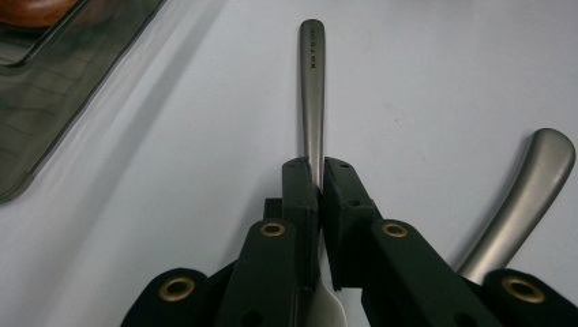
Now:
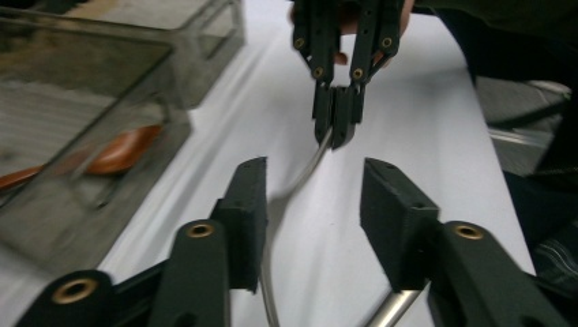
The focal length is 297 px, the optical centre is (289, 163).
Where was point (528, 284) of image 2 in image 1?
on the gripper
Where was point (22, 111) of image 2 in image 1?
out of view
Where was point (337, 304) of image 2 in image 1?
hidden
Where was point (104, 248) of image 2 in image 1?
[42, 145]
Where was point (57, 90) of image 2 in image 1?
out of view
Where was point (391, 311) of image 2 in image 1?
[495, 248]
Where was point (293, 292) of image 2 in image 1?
hidden
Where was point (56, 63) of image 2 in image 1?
out of view
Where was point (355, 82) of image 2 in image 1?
moved
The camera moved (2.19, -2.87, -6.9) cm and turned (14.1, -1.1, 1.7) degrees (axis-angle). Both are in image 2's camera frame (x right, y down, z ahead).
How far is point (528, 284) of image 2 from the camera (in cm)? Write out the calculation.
Same point in image 1: it moves with the camera, so can't triangulate
Depth ~ 5.3 cm
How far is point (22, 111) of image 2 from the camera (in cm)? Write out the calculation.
Same point in image 1: out of view, so can't triangulate
Depth ~ 27.5 cm
